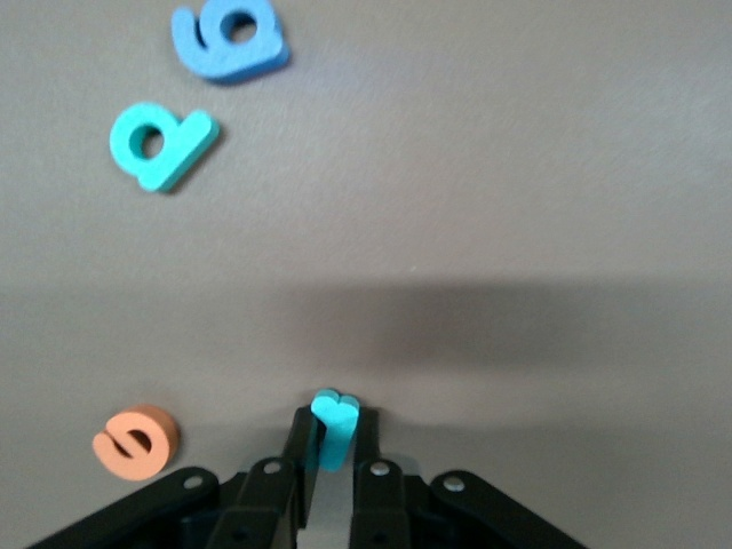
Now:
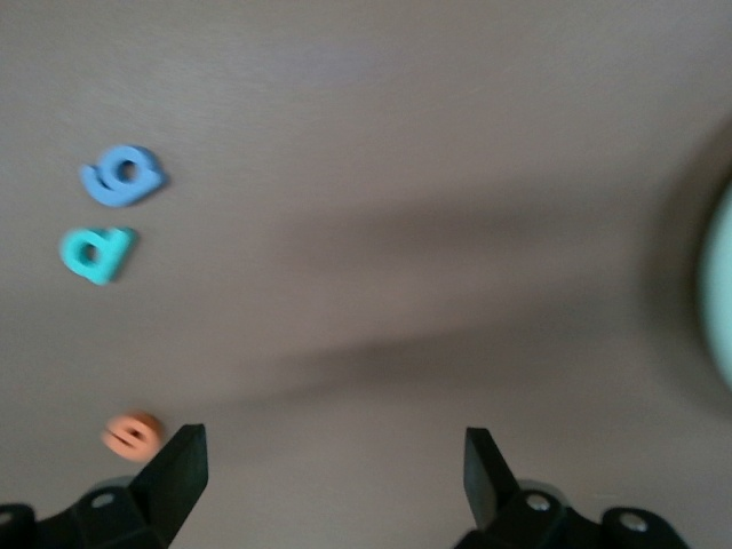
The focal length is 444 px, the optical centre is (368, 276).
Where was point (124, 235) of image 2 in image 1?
[205, 122]
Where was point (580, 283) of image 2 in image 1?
out of view
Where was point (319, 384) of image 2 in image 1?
[435, 416]
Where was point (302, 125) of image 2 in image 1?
[505, 20]
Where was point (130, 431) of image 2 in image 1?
[137, 436]
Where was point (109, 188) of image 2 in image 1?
[206, 48]
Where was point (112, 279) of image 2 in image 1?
[169, 188]
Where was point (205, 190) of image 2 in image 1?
[341, 86]
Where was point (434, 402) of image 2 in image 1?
[599, 477]
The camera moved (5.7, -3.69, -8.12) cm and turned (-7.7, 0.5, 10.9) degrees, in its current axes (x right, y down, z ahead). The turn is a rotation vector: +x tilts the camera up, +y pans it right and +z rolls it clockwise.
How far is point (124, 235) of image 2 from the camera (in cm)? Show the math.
In image 1: (205, 122)
Lens distortion: small
Without the rotation = (205, 122) rotated by (7.7, -0.5, -10.9) degrees = (158, 88)
Parallax in y = 88 - 235 = -147 px
Pixels from centre = 88 - 276 = -188 px
Depth = (focal length * move down - pixels from centre * move ahead) / parallax = (444 * (-3.69) - (-188) * (-8.12)) / (-147) = (-1638.36 - 1526.56) / (-147) = -3164.92 / (-147) = 21.5 cm
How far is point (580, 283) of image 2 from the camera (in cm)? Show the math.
In image 1: out of view, so can't triangulate
Estimated depth: about 23.6 cm
